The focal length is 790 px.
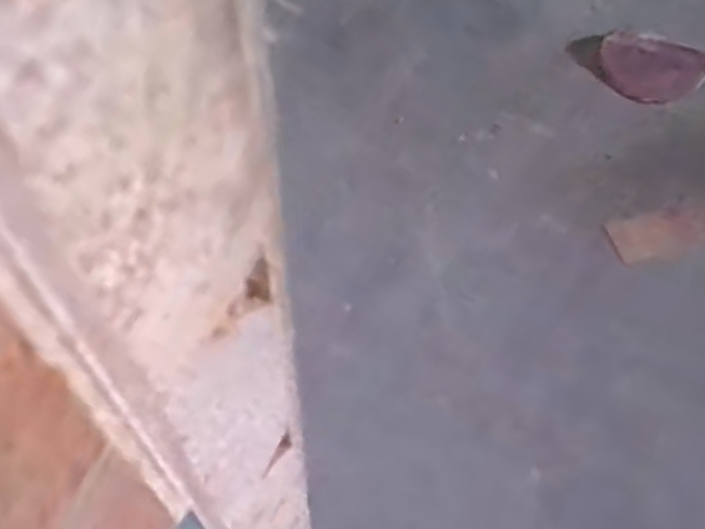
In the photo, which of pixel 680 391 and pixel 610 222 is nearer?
pixel 680 391

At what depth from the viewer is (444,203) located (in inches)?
26.66

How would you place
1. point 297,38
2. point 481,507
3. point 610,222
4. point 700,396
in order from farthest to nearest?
point 297,38, point 610,222, point 700,396, point 481,507

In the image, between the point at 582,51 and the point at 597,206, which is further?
the point at 582,51

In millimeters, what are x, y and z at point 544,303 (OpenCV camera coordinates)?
(151, 31, 630)

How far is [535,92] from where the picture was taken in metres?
0.76

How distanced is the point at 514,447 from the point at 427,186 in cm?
23.5

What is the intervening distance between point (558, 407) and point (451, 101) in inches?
12.09

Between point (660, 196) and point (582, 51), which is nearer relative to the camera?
point (660, 196)

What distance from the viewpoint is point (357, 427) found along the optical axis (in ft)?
1.90

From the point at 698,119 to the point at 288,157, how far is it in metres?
0.37

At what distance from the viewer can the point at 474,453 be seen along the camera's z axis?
568mm

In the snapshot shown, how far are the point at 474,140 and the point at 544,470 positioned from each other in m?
0.30

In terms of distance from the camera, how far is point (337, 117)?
70.7 centimetres

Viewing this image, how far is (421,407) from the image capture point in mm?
584

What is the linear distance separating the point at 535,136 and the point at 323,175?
0.657 ft

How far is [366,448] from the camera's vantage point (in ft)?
1.88

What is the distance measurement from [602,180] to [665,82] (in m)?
0.13

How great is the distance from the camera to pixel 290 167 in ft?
2.18

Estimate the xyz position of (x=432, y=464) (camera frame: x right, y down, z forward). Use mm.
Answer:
(57, 142, 564)

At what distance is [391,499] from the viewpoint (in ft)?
1.81

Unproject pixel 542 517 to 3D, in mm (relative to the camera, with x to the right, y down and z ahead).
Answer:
(130, 173, 547)

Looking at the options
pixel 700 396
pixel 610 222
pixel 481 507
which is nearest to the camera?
pixel 481 507
